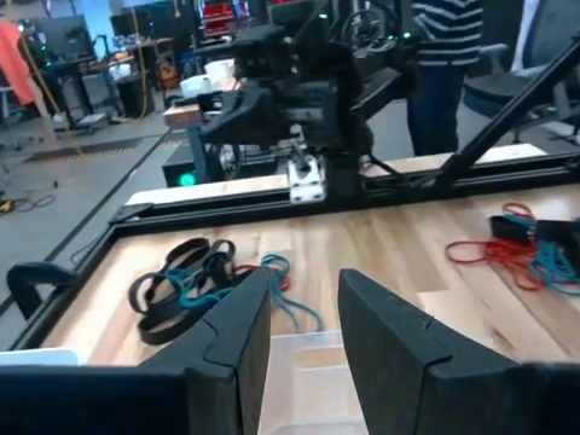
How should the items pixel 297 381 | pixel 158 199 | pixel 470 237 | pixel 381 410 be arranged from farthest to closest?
1. pixel 158 199
2. pixel 470 237
3. pixel 297 381
4. pixel 381 410

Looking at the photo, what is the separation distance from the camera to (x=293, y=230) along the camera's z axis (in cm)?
56.6

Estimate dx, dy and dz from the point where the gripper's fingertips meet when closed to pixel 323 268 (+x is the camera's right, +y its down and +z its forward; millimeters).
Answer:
(34, 42, 365)

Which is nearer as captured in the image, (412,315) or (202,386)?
(202,386)

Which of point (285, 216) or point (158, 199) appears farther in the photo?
point (158, 199)

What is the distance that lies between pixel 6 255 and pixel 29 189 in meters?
1.415

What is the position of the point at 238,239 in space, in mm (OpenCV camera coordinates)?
(-74, 32, 560)

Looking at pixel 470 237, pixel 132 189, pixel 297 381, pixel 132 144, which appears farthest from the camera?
pixel 132 144

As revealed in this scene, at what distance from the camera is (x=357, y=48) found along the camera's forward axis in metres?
0.543

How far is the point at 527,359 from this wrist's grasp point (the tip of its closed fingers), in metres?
0.300

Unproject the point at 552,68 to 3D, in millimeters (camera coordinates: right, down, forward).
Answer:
(333, -189, 508)

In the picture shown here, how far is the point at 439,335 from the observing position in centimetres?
6.9

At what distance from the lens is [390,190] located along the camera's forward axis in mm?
597

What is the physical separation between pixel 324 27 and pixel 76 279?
433 millimetres

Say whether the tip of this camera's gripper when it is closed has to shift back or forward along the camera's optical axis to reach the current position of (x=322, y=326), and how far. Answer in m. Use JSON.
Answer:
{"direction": "forward", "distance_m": 0.277}

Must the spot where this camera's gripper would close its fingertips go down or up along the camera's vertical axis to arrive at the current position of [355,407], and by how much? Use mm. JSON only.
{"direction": "down", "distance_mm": 128}

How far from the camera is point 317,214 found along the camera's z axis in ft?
1.962

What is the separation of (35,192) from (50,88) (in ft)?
7.540

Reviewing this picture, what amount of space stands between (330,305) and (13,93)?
6.017 metres

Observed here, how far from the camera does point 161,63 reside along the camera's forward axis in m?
5.454

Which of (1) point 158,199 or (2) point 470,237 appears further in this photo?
(1) point 158,199

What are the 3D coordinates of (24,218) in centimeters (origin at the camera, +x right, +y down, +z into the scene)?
(-216.3, 0.5, 307.8)

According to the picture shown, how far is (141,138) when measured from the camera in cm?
482.0

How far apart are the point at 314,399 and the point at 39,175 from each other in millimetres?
4573

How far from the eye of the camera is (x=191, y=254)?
51.2cm

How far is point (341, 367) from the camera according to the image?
34.0 cm

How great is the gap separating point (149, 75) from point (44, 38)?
4.381 ft
